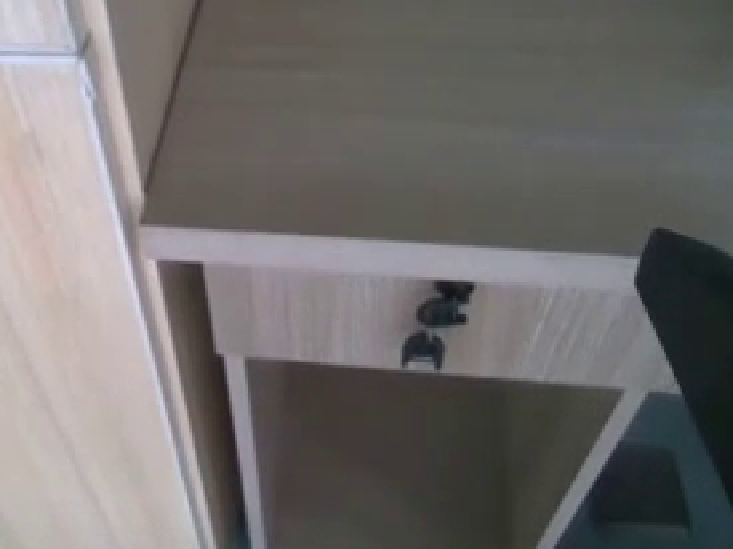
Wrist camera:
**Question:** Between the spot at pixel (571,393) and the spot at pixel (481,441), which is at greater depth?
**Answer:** Checking the spot at pixel (571,393) against the spot at pixel (481,441), the farther from the camera turns out to be the spot at pixel (481,441).

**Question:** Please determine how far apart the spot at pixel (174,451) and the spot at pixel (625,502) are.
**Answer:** As the crow flies, the spot at pixel (174,451) to the spot at pixel (625,502) is 64.2 centimeters.

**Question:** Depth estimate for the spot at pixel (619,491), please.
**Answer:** The range from the camera to the spot at pixel (619,491) is 109.7 centimeters.

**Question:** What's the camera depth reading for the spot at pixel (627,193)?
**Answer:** The camera's distance to the spot at pixel (627,193) comes out to 48.1 centimeters.

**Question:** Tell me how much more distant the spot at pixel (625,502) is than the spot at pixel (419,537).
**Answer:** The difference in camera distance, the spot at pixel (625,502) minus the spot at pixel (419,537), is 15.6 centimeters.

